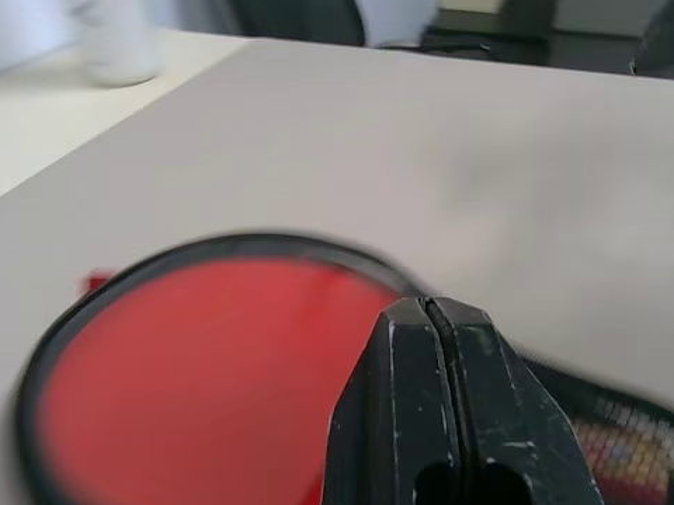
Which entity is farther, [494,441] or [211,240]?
[211,240]

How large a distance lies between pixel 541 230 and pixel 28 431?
256 millimetres

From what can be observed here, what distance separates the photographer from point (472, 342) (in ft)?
0.240

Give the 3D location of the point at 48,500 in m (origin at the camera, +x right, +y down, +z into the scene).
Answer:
(-0.091, 0.078, 0.176)

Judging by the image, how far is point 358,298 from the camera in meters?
0.249

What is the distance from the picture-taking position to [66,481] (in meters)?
0.180

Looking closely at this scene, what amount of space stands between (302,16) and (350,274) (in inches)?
28.28

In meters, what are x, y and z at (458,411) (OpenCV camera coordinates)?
(0.014, 0.019, 0.063)

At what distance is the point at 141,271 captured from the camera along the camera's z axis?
26.4 centimetres

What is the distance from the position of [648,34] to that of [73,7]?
502 mm

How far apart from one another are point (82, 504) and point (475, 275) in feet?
0.623

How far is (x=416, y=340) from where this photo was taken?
7.3 centimetres

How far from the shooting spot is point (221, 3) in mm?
795

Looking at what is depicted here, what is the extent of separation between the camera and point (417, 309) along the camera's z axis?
0.083 meters

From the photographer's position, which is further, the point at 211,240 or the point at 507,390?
the point at 211,240

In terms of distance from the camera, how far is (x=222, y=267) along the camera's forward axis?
0.876ft

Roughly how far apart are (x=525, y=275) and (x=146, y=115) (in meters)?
0.343

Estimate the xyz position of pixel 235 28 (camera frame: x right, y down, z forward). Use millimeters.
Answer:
(-147, -326, 821)

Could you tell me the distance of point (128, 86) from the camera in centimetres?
52.8
